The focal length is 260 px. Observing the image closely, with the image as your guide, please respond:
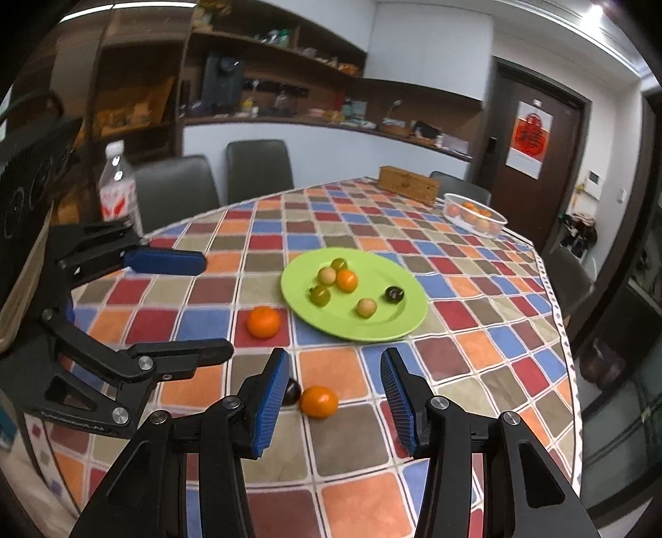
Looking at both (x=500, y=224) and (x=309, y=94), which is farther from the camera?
(x=309, y=94)

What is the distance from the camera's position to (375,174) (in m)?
2.025

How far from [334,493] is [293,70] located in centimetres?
223.9

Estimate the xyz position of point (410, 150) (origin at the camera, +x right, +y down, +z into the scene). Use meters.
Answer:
(0.605, -1.080, 1.786)

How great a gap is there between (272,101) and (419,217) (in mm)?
1473

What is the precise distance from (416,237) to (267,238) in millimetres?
376

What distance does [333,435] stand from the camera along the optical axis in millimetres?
209

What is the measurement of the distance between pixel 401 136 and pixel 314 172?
35.26 inches

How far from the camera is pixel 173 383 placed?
0.217 metres

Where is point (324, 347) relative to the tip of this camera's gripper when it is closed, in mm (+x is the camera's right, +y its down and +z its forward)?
(-13, 38, 170)

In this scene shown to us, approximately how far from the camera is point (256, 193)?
1.134 meters

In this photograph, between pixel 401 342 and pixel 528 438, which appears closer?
pixel 528 438

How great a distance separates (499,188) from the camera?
1880 mm

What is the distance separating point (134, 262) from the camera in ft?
0.414

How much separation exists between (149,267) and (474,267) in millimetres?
626

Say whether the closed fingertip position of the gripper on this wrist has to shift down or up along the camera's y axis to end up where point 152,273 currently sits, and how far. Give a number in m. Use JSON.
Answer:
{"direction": "up", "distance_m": 0.044}

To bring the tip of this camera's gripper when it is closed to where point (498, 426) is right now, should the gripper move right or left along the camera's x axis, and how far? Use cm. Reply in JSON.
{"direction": "right", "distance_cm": 5.6}

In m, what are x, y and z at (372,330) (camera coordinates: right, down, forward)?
(0.047, 0.056, 0.314)

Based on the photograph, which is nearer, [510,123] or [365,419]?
[365,419]

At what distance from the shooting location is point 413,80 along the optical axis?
1459mm

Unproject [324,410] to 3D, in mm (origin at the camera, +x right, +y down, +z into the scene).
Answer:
(-9, 113, 211)

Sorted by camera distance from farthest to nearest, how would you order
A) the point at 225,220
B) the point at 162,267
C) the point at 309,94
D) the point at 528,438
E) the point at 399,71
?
the point at 309,94
the point at 399,71
the point at 225,220
the point at 162,267
the point at 528,438

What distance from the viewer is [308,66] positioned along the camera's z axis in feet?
4.742

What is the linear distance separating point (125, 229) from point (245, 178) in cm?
108.0

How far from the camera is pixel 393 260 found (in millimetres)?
504

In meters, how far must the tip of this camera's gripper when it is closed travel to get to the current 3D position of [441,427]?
0.070

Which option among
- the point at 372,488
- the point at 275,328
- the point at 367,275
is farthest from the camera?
the point at 367,275
